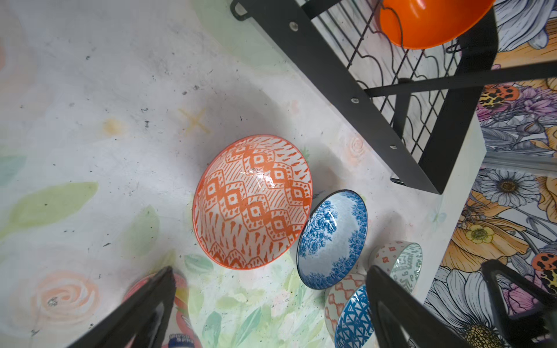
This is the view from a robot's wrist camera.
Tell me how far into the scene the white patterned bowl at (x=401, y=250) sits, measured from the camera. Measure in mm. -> The depth is 334 millimetres.
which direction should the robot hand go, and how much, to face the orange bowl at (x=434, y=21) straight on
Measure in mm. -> Needs 218 millimetres right and 134 millimetres up to point at the orange bowl at (x=434, y=21).
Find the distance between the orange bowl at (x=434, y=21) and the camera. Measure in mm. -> About 257 millimetres.
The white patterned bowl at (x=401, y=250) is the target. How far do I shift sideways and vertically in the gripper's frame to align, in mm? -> The alignment correction needed for the white patterned bowl at (x=401, y=250) in the tool frame is 225 millimetres right and 181 millimetres down.
